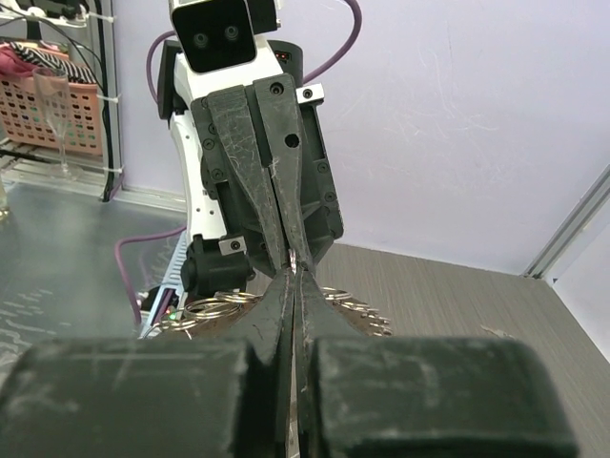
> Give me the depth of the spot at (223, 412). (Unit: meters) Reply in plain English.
The spot at (223, 412) appears at a camera distance of 0.032 meters.
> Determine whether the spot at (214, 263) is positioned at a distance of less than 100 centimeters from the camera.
Yes.
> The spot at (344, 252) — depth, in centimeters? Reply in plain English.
In this image, the depth of the spot at (344, 252) is roughly 80.1 centimeters.
